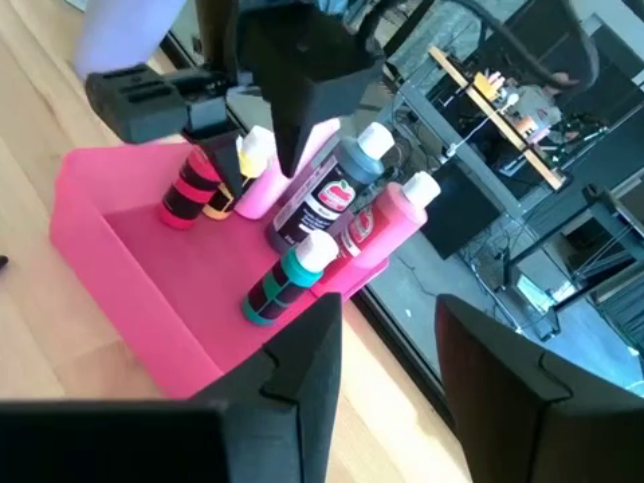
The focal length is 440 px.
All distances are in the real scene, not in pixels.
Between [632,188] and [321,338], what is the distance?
3.256 metres

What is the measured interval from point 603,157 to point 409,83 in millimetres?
1713

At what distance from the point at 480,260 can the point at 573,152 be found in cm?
104.2

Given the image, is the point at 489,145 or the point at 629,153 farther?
the point at 629,153

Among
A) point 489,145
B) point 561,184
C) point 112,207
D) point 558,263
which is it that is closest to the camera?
point 112,207

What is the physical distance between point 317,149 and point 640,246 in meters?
2.940

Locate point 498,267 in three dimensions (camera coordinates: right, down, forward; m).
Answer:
(1.309, 0.193, 3.139)

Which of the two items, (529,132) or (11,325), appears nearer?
(11,325)

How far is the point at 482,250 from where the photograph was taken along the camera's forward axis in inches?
123.36

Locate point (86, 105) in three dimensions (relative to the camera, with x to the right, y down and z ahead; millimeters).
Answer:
(-222, -129, 426)

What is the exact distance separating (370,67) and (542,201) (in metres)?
3.091

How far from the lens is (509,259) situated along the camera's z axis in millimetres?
3216

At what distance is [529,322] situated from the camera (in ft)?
9.549

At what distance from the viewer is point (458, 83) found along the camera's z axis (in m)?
2.798

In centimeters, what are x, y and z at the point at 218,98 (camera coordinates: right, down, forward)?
(-5.7, -7.9, 24.3)

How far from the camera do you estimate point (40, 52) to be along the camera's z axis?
1.418 ft

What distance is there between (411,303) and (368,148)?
6.304 feet

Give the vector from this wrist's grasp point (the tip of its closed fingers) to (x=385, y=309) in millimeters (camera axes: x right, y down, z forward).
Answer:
(54, 59, 381)

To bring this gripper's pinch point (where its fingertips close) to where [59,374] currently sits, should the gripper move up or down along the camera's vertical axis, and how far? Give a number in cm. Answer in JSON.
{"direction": "down", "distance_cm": 6.1}

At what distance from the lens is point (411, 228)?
0.393 m

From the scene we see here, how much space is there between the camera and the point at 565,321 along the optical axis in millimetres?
3434

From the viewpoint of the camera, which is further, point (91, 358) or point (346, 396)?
point (346, 396)

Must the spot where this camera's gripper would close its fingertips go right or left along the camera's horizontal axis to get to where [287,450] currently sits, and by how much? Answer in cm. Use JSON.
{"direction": "left", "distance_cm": 2.3}

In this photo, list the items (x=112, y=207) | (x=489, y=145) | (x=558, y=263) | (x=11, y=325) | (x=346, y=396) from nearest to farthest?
(x=11, y=325) → (x=112, y=207) → (x=346, y=396) → (x=489, y=145) → (x=558, y=263)

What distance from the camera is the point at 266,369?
0.068 meters

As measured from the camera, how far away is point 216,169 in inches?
11.70

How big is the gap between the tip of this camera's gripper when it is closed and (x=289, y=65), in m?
0.150
